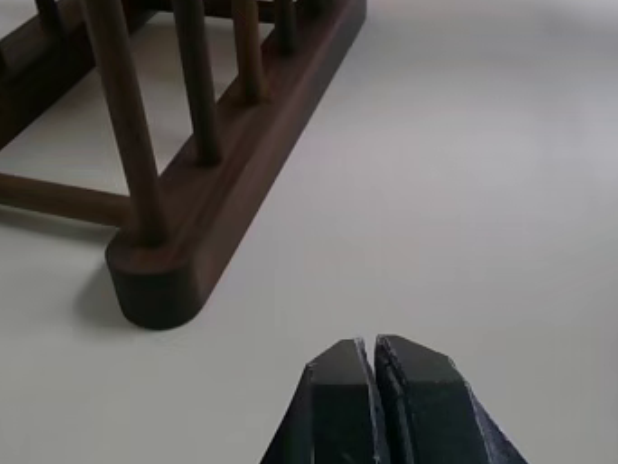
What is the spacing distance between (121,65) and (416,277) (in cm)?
9.9

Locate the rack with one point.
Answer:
(177,136)

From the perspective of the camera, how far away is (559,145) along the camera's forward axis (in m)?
0.26

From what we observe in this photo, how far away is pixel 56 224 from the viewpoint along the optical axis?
235 millimetres

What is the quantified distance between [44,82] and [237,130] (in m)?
0.10

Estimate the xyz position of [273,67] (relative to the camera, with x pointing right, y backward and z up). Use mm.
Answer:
(-13, -274, 61)

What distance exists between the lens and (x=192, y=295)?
196 mm

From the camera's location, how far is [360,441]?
0.07m

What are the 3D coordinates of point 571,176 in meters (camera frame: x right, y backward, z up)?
(0.090, -0.247, 0.019)

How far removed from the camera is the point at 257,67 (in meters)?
0.25

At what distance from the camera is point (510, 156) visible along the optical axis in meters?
0.26

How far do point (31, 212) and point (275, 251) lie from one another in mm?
81

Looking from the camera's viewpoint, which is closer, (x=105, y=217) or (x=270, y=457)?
(x=270, y=457)

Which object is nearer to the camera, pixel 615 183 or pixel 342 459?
pixel 342 459

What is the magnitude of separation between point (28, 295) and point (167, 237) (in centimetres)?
4.9

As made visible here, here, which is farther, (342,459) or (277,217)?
(277,217)

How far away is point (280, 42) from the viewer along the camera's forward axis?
0.927 feet

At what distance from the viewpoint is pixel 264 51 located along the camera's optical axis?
284 mm
